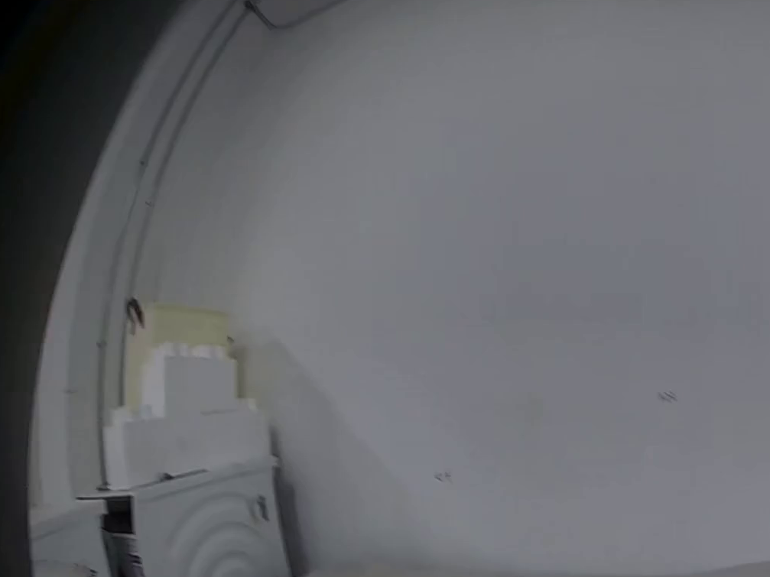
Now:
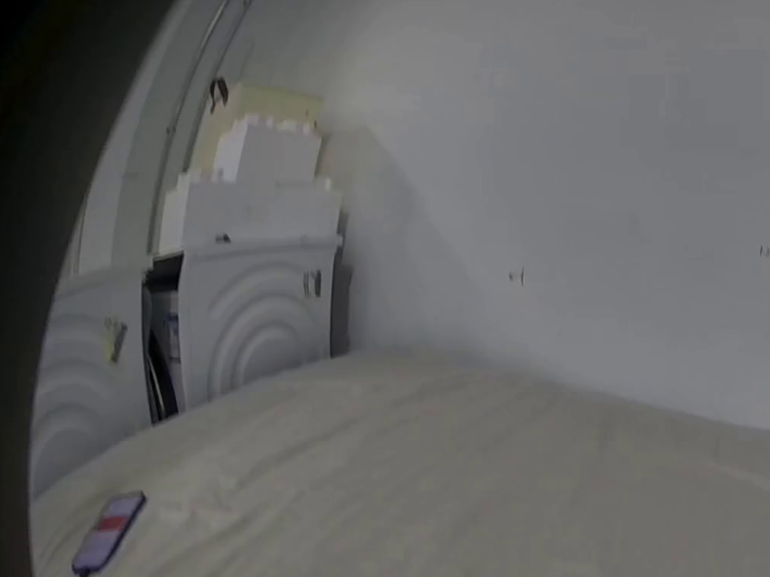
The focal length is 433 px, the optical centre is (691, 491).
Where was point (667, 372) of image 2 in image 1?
[607, 539]
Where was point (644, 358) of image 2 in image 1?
[581, 530]
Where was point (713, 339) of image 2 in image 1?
[641, 497]
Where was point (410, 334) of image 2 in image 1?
[360, 545]
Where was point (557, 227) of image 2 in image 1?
[469, 422]
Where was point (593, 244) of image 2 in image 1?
[506, 432]
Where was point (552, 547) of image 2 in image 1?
out of view
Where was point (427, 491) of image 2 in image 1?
out of view
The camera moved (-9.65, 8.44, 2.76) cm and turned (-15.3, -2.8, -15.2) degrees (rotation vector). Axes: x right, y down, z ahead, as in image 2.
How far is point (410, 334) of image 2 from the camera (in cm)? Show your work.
In image 1: (360, 545)
Lens distortion: too large to triangulate
Depth by eye ≈ 108.9 cm
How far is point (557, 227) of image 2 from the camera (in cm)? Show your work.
In image 1: (469, 422)
Lens distortion: too large to triangulate
Depth by eye ≈ 97.2 cm
